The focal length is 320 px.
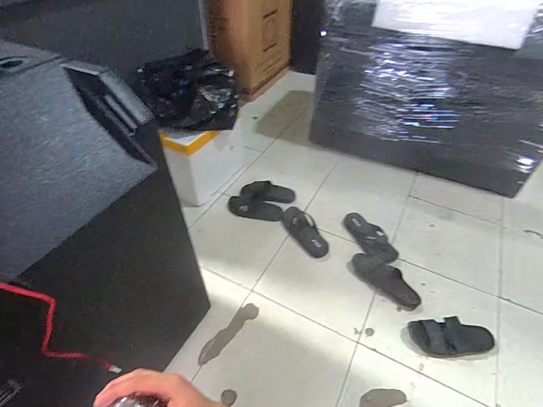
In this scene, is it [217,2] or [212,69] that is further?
[217,2]

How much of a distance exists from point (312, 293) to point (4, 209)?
938 mm

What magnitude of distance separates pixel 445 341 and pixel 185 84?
4.465ft

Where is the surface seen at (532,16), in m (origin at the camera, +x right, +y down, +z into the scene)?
(0.891, -0.640, 1.096)

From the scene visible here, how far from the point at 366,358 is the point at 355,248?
1.373 ft

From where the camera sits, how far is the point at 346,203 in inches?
59.36

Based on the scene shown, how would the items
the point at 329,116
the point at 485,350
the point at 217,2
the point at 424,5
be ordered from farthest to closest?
the point at 217,2
the point at 329,116
the point at 424,5
the point at 485,350

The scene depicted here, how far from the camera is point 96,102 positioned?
614mm

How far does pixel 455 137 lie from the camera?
4.926ft

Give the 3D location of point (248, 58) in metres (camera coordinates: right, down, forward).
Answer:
(-0.147, -0.940, 2.075)

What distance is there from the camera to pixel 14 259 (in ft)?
1.573

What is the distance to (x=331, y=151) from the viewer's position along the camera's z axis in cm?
186.7

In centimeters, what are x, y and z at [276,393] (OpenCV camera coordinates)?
(1.6, 55.8, 94.0)

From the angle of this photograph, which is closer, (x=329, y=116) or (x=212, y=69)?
(x=212, y=69)

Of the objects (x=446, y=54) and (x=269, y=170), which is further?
(x=269, y=170)

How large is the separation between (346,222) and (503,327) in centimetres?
65.3

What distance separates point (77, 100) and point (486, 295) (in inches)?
53.30

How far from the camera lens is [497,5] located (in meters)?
1.163

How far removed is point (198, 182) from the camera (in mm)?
1395

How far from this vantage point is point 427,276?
3.880 feet

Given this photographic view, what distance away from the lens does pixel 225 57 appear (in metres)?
2.084

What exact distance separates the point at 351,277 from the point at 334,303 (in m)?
0.131

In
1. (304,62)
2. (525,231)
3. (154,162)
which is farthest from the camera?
(304,62)
